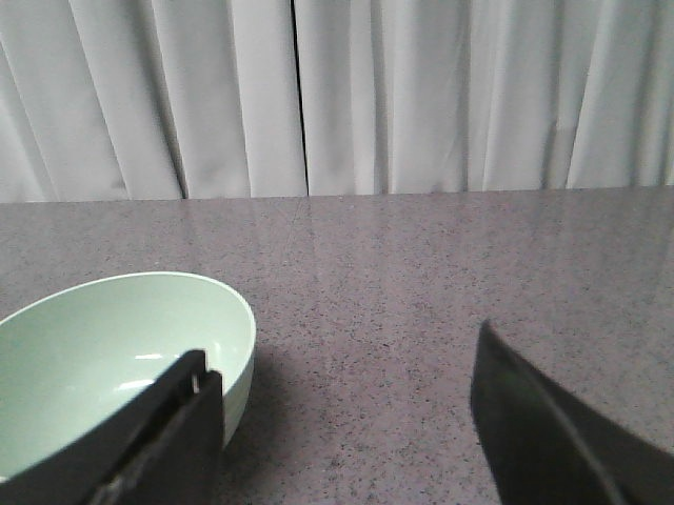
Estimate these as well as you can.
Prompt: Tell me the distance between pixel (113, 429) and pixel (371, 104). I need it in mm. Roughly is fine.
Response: Somewhere around 701 mm.

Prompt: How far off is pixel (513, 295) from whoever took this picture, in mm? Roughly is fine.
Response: Around 545 mm.

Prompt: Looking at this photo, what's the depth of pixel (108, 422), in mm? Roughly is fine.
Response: Pixel (108, 422) sits about 84 mm away.

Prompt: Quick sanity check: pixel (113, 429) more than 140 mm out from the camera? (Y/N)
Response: N

